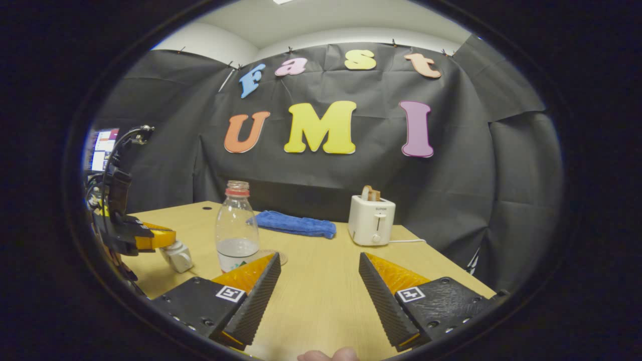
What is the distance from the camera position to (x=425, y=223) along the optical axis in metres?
0.592

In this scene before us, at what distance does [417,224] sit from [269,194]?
72.4 centimetres

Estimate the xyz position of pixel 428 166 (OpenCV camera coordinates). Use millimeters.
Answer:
(455, -90, 579)

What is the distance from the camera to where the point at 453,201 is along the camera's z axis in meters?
0.540

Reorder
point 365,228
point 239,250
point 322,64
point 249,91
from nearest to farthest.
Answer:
1. point 239,250
2. point 365,228
3. point 322,64
4. point 249,91

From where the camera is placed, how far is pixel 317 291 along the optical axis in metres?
0.243

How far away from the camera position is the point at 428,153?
1.876ft

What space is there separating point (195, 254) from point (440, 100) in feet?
3.888

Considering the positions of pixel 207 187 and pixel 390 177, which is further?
pixel 207 187

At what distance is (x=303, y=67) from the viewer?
763mm

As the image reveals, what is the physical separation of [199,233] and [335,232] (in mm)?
483

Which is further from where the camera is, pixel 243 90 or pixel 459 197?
pixel 243 90

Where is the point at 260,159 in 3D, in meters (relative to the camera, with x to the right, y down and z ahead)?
(-0.325, -0.147, 0.785)

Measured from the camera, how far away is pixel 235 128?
859 mm

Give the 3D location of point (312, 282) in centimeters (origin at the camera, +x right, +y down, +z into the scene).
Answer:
(-2.1, 22.9, 27.2)

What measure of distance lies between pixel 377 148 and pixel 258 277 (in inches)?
26.20

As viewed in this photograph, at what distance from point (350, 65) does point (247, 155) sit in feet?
2.815

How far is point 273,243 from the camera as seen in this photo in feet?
1.479

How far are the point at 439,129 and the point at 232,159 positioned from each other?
1.112 meters

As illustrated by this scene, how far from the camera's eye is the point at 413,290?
0.205 feet

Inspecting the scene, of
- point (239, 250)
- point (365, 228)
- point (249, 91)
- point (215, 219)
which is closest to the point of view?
point (239, 250)

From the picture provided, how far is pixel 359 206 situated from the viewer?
0.488m

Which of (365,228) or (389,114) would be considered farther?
(389,114)
